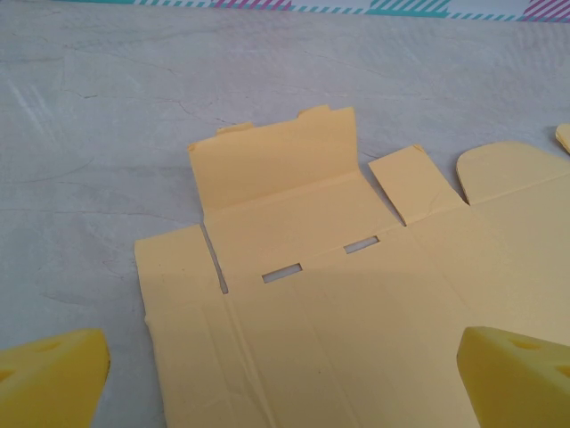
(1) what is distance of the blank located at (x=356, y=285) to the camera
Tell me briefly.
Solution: Estimated at 16.8 centimetres.
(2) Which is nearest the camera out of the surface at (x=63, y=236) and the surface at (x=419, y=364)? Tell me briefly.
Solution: Going with the surface at (x=419, y=364).
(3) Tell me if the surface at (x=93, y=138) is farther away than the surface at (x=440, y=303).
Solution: Yes
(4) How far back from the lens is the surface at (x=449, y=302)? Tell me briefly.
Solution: The depth is 16.5 centimetres.
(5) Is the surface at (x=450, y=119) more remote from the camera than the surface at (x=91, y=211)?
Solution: Yes
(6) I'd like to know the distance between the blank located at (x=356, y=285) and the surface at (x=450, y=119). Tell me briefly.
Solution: approx 16.0 centimetres
